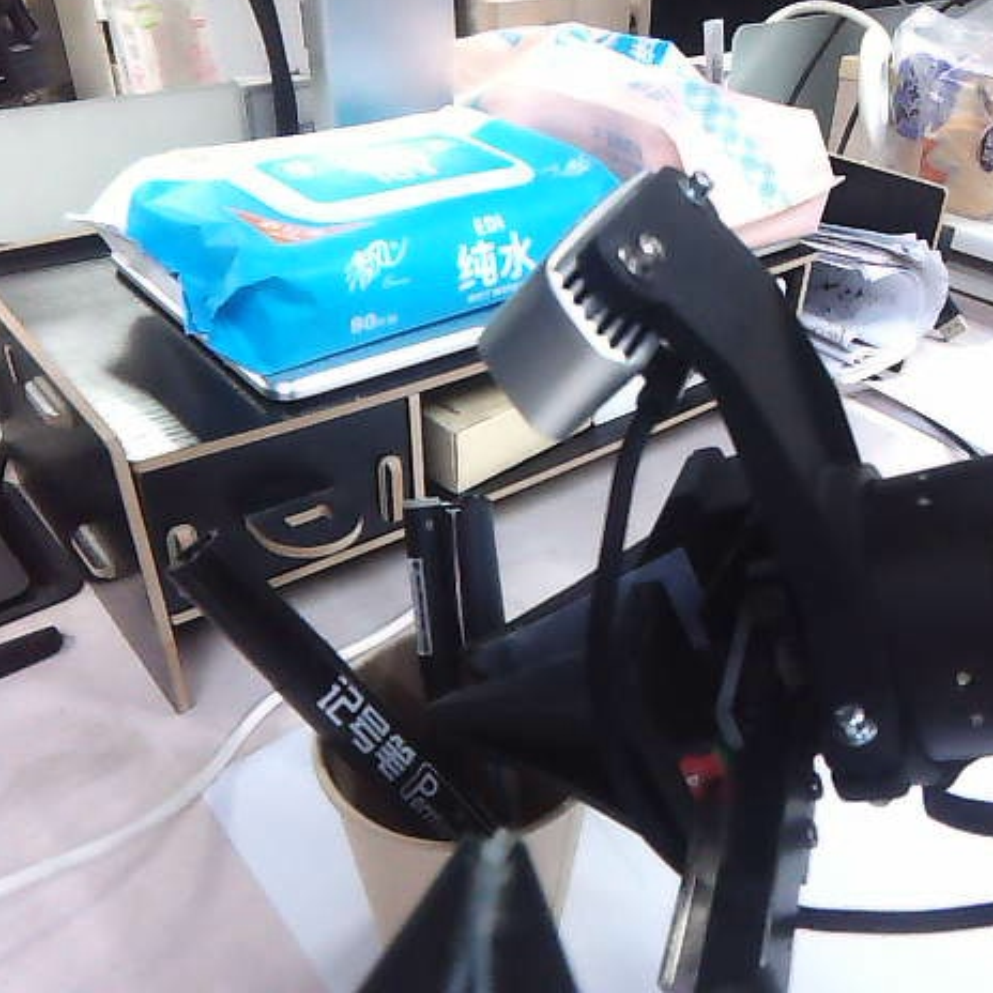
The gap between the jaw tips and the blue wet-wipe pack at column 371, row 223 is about thirty centimetres.
